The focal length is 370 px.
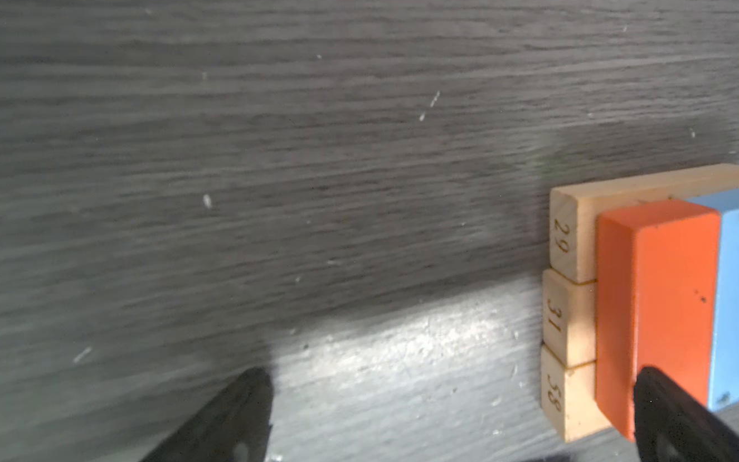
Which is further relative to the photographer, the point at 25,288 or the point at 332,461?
the point at 332,461

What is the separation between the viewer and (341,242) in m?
0.105

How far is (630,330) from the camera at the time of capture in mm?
91

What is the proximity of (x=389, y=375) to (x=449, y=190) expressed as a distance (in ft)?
0.179

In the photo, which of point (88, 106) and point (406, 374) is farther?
point (406, 374)

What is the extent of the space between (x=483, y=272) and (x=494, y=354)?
27 mm

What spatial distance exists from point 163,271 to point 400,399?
72 millimetres

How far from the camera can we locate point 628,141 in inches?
4.17

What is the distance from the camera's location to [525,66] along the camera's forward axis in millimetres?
96

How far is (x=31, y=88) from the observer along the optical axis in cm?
8.9

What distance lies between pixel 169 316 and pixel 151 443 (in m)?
0.032

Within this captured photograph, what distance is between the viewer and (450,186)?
0.340ft

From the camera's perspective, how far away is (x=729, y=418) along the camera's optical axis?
14.7 centimetres

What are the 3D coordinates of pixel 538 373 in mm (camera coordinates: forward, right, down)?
(125, 59, 45)

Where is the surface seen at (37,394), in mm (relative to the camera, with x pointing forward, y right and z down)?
(107, -71, 33)

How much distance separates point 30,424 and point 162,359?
28mm

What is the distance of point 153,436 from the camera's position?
0.113m

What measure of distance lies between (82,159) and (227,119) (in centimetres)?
2.9

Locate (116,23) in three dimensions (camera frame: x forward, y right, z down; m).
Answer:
(0.086, -0.052, -0.041)

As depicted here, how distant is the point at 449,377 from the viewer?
12.1 cm
